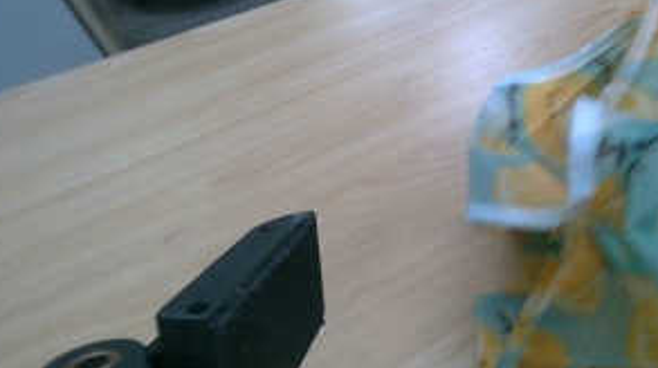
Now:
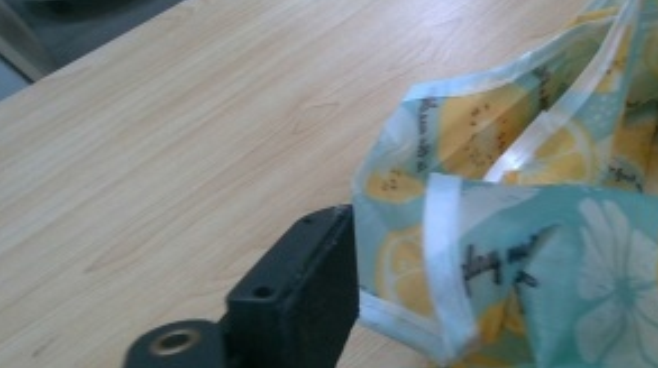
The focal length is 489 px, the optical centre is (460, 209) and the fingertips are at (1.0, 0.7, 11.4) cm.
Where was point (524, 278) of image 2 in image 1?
[636, 166]
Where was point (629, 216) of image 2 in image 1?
out of view
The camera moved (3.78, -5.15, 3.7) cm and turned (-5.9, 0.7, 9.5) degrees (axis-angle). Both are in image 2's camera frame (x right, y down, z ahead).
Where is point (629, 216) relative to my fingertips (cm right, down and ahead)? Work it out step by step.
In image 1: out of view, so can't triangulate
Depth: about 11.2 cm
Right of the camera = (x - centre x) * depth / focal length = (629 - 460) * 11.2 / 489 = 3.9 cm
Down from the camera = (y - centre y) * depth / focal length = (216 - 209) * 11.2 / 489 = 0.2 cm
From the fingertips = (right, down, depth) - fingertips = (3.9, 0.2, 11.2) - (1.0, 0.7, 11.4) = (2.9, -0.5, -0.2) cm
Is that point where the fingertips would close? maybe
